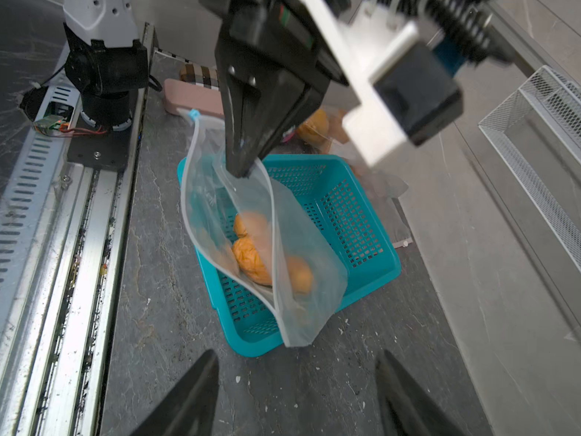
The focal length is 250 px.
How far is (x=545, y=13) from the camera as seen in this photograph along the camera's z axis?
20.70 inches

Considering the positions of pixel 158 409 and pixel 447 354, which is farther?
pixel 447 354

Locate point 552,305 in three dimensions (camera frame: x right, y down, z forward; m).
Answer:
(0.535, 0.165, 0.477)

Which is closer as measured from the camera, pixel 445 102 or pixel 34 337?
pixel 445 102

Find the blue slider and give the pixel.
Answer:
[194,112]

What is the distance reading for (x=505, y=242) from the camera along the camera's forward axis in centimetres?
55.3

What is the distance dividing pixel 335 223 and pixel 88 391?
1.478ft

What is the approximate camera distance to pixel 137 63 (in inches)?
14.33

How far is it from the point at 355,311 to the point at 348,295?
0.143 m

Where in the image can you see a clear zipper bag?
[305, 296]

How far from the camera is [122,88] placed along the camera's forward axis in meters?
0.367

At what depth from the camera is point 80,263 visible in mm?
330

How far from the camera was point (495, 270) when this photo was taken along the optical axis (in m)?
0.565

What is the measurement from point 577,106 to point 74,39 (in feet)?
2.714

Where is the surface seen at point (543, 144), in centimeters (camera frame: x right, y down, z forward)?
(55.1, -14.8, 51.2)

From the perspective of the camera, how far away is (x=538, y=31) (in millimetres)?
534

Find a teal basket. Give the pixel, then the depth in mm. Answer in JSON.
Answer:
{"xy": [363, 227], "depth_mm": 502}

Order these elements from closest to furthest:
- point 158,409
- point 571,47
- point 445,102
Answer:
point 158,409 → point 445,102 → point 571,47

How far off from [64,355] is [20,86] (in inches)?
15.02

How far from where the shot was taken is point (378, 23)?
11.6 centimetres
